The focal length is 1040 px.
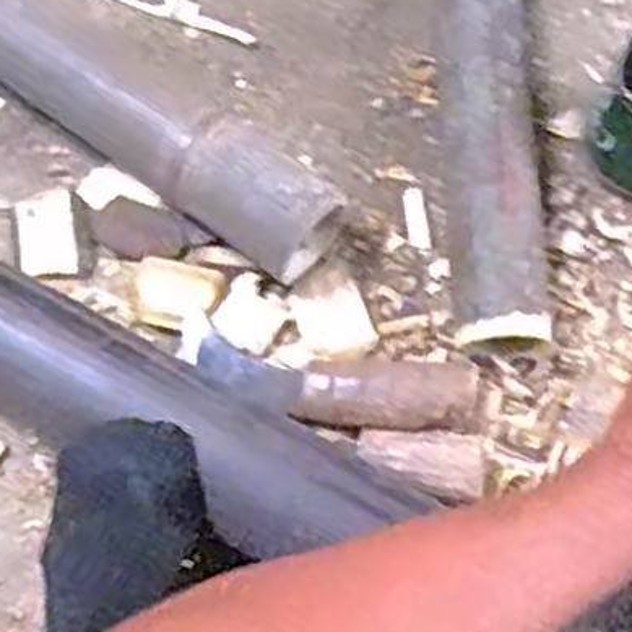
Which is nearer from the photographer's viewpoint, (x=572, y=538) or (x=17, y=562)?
(x=572, y=538)

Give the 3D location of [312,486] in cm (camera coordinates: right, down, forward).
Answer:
(-0.1, 10.2, 63.2)

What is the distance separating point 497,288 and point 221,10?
0.315m

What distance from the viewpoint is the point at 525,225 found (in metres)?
0.668

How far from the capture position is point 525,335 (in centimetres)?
66.5

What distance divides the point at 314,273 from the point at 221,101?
0.498 ft

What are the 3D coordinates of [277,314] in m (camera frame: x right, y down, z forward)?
(-0.026, -0.001, 0.717)

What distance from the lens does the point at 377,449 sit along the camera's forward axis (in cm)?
65.9

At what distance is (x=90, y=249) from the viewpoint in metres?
0.738

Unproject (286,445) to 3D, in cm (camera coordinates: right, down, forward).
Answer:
(-1.7, 7.8, 64.0)

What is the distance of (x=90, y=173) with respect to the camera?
29.65 inches

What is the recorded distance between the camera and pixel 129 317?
2.401 feet

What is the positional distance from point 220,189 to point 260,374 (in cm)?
12.9

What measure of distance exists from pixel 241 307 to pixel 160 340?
2.37 inches

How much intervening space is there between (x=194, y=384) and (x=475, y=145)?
0.244m

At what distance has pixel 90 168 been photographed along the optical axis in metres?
0.754

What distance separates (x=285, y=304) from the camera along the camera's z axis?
719 millimetres

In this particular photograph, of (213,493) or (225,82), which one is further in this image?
(225,82)

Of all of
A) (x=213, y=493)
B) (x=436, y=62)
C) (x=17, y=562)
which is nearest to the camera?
(x=213, y=493)

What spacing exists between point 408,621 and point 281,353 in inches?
15.87

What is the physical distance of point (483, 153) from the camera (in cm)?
68.7

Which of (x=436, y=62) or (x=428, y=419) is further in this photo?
(x=436, y=62)

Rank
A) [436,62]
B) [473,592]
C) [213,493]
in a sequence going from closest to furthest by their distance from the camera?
[473,592] < [213,493] < [436,62]
